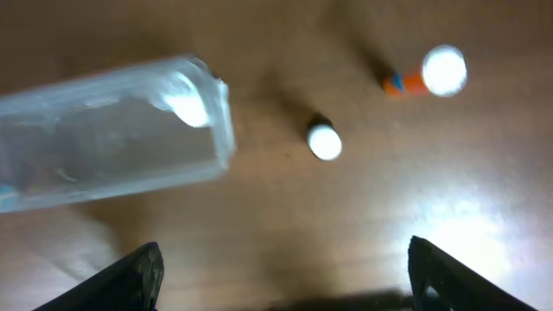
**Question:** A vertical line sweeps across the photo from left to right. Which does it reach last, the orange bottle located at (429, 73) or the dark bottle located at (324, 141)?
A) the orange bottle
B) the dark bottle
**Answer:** A

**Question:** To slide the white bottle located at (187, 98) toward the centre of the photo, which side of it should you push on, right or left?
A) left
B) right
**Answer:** A

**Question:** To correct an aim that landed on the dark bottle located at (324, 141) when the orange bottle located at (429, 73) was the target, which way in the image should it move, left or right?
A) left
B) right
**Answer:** B

